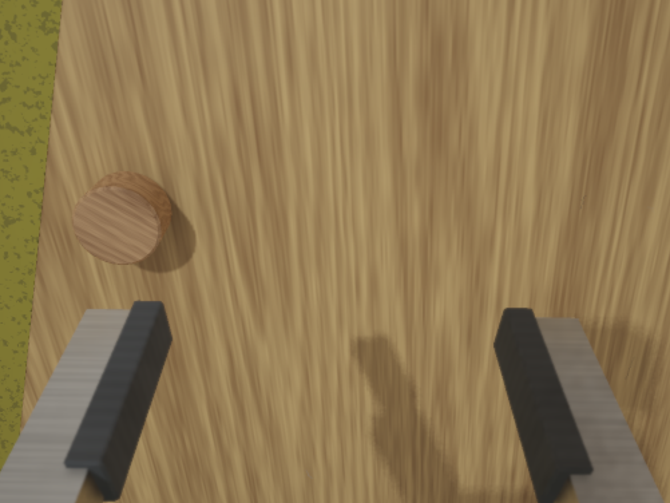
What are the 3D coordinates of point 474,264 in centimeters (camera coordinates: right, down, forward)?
(7.3, 0.6, 27.6)

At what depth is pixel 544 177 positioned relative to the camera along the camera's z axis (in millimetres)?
256

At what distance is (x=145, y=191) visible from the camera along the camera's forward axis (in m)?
0.232

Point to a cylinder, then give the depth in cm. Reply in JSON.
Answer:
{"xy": [122, 218], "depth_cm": 23.0}

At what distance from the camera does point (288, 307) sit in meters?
0.282

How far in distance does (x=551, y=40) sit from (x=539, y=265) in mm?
113

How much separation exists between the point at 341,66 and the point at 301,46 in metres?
0.019

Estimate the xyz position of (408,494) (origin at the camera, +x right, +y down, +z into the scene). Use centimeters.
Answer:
(4.8, 15.9, 35.2)

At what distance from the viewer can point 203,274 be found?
0.886ft

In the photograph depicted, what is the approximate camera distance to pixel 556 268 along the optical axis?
0.280m

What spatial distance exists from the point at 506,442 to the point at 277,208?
0.693 feet

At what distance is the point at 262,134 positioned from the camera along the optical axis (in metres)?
0.239

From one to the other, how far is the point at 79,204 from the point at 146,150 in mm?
37

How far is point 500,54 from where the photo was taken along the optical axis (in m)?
0.228

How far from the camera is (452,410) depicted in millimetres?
321
